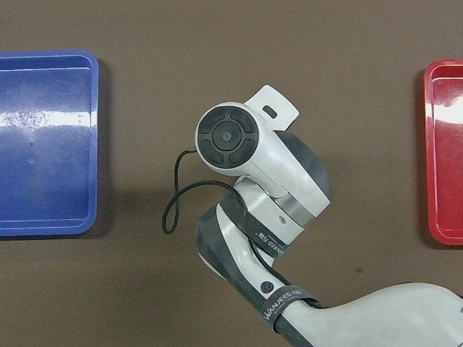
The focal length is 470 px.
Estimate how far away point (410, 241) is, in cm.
84.2
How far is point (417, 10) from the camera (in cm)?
89.0
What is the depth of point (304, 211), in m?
0.53
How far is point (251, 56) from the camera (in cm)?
88.0
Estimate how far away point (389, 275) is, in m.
0.84
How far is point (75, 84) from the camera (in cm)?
87.4
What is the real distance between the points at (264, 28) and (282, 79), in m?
0.10
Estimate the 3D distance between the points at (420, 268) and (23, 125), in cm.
77.2
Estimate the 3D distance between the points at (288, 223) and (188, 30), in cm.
50.8
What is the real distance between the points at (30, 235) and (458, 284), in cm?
76.9
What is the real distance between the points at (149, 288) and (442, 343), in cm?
59.2
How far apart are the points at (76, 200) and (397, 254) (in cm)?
58.8
